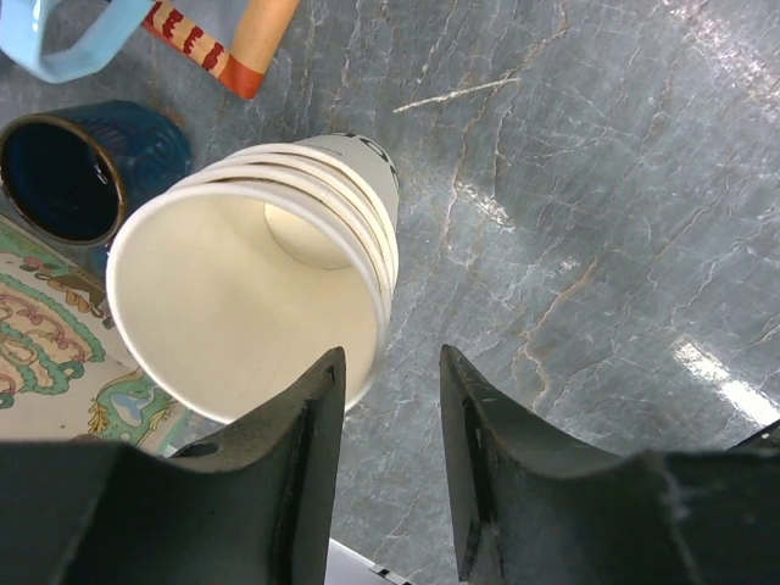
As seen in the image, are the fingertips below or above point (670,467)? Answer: above
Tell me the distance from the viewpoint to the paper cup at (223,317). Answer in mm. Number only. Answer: 194
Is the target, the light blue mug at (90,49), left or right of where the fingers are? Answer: left
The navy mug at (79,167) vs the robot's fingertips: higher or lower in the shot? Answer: higher
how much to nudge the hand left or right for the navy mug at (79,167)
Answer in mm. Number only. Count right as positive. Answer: -179
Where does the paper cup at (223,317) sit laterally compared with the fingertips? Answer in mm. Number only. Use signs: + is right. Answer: -69
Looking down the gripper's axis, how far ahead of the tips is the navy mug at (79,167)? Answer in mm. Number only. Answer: 147
